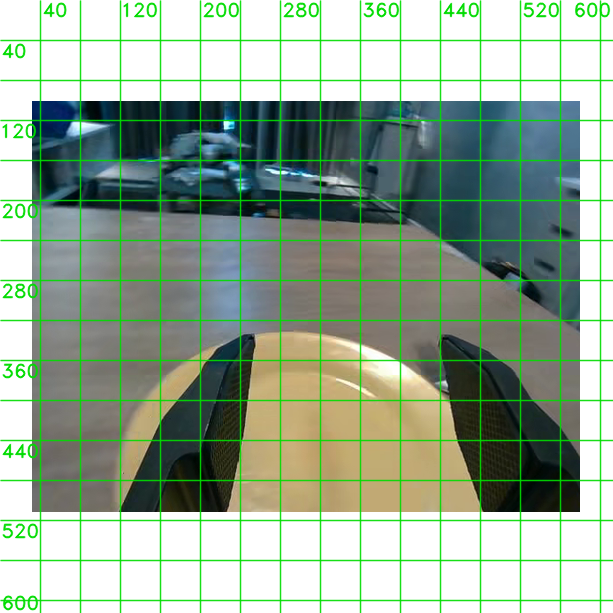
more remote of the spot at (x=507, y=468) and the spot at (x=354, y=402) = the spot at (x=354, y=402)
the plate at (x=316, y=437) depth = 9in
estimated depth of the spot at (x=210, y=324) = 13in
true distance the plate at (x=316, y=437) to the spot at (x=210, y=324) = 6in
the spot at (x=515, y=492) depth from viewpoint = 3in
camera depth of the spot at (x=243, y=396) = 4in
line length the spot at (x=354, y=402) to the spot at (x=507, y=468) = 8in
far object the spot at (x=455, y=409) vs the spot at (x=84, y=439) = the spot at (x=84, y=439)
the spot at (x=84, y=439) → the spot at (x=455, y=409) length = 9in
